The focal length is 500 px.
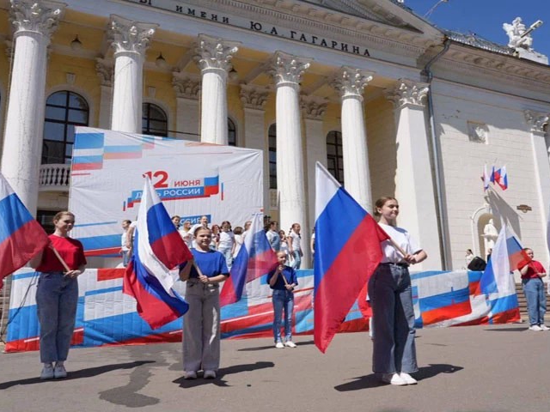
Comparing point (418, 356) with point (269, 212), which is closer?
point (418, 356)

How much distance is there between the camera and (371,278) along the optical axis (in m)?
5.22

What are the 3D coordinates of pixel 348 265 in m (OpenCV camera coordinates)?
(0.74, 0.60, 5.03)

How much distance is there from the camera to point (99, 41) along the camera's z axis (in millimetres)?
19024

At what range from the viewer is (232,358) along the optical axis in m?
7.25

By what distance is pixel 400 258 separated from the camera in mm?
5070

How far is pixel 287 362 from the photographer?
668 cm

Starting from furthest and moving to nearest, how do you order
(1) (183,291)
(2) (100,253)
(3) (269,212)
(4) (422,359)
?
1. (3) (269,212)
2. (2) (100,253)
3. (1) (183,291)
4. (4) (422,359)

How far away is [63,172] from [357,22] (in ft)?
42.7

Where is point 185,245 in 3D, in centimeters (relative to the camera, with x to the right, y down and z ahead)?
(-101, 45, 568)

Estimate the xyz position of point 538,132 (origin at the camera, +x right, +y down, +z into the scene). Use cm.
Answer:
(1360, -379, 2576)

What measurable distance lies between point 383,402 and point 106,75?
18.9 m

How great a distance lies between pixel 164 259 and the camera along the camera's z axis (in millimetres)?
5590

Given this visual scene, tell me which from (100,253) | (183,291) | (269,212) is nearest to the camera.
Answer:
(183,291)

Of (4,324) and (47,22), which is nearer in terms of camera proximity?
(4,324)

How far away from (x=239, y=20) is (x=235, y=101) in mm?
4502

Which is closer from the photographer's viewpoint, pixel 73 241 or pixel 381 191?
pixel 73 241

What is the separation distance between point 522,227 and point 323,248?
21.9 meters

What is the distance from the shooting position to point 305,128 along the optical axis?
939 inches

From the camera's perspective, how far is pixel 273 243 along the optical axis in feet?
43.3

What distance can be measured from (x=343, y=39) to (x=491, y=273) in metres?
12.7

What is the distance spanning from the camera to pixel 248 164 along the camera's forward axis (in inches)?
620

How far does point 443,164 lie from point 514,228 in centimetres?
490
